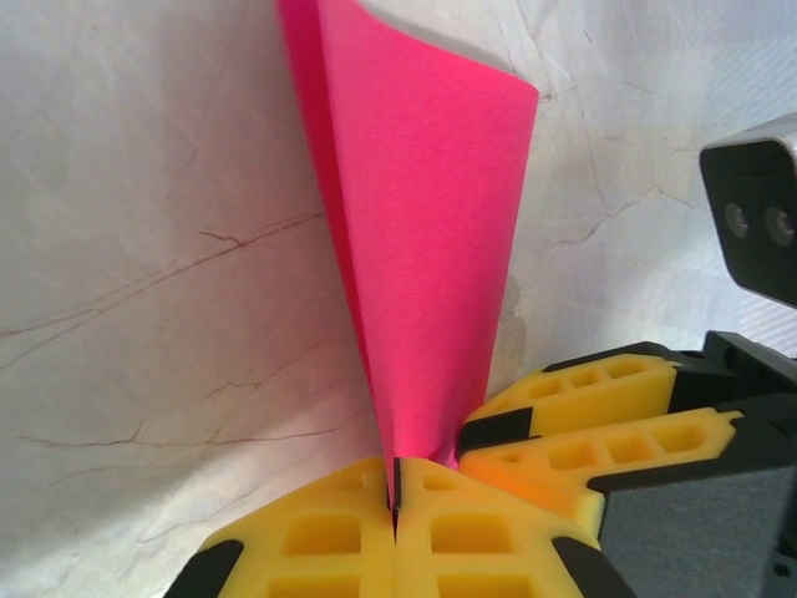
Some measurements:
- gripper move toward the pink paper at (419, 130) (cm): 0.5 to the right; 5.9 up; 4.3 forward
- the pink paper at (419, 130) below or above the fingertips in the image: above
